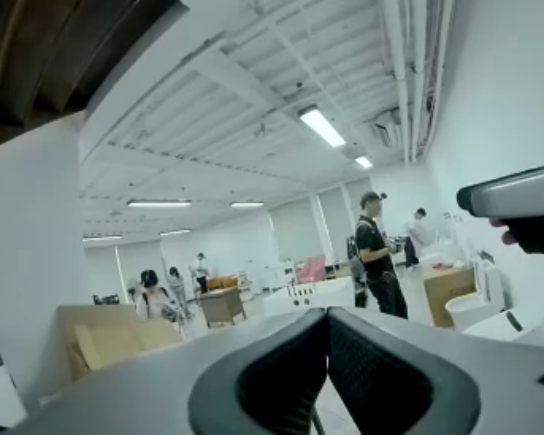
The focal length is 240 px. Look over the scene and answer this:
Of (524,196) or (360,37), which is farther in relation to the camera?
(360,37)

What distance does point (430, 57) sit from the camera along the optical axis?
1.464 meters

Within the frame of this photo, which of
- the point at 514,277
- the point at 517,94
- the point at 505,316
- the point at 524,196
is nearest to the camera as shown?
the point at 524,196

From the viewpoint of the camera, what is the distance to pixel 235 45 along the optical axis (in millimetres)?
1465

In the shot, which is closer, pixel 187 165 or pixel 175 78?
pixel 175 78

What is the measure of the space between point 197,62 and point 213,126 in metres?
1.251

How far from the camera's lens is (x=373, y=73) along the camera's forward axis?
1.969m

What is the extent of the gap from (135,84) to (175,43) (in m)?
0.421

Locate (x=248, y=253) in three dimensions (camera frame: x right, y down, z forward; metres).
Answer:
(-0.566, 0.840, 5.670)

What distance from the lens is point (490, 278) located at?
1.704m

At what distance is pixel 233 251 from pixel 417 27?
17.835ft

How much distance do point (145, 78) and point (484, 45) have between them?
6.928ft

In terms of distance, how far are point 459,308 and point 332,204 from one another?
357.4 cm

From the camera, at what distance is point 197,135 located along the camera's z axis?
2653 millimetres

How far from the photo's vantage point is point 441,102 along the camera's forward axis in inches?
84.64

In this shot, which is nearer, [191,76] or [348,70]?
[191,76]

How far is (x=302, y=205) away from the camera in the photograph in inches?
216.30

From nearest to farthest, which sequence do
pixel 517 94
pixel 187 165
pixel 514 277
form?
pixel 517 94 → pixel 514 277 → pixel 187 165

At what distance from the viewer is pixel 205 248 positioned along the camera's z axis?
19.294 feet

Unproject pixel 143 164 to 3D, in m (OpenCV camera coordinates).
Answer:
(-1.517, -0.593, 2.673)

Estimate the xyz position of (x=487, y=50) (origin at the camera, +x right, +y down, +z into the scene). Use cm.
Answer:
(125.5, -100.7, 86.1)

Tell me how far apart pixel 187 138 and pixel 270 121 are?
1.047 metres

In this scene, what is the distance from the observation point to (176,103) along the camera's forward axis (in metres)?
1.986
